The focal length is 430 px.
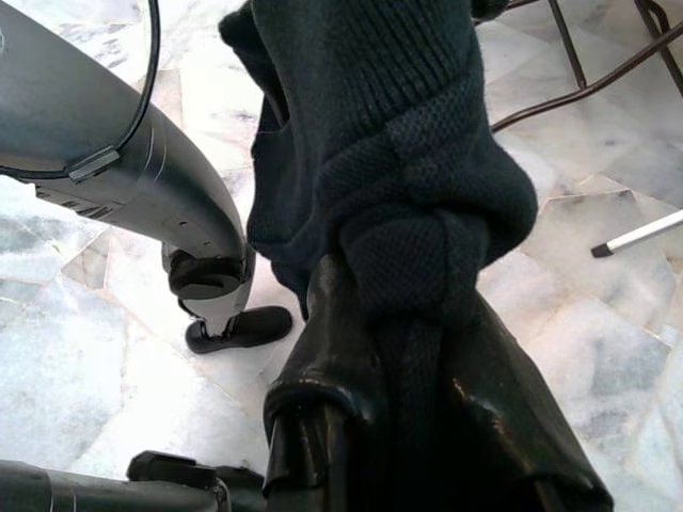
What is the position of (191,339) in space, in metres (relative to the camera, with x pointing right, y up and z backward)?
(-0.262, -0.155, -0.747)

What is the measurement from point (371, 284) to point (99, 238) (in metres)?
0.96

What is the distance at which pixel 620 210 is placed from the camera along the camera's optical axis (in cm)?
94.3

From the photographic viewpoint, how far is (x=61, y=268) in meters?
0.85

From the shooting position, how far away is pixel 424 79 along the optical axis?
61mm

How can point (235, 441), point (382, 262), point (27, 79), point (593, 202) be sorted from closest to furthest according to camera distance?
point (382, 262) → point (27, 79) → point (235, 441) → point (593, 202)

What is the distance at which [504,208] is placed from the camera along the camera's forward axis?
65 millimetres

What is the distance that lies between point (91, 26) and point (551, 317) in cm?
135.5

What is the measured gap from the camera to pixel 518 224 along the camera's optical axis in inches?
2.66

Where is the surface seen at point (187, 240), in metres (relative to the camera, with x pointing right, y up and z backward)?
(-0.139, 0.009, -0.386)

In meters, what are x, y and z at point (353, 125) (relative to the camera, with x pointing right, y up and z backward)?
(0.002, 0.019, -0.065)

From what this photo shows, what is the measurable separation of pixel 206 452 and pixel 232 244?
1.443 ft

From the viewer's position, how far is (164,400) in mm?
730

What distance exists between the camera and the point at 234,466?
67.9cm

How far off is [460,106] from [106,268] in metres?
0.93

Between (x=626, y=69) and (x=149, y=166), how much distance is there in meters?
0.98

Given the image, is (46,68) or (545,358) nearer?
(46,68)

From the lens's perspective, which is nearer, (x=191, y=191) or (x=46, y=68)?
(x=46, y=68)

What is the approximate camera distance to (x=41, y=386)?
748mm

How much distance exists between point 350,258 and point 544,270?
905 millimetres

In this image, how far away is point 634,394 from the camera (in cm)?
76.8

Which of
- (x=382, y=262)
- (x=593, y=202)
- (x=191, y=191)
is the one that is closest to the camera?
(x=382, y=262)

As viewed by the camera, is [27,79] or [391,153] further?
[27,79]
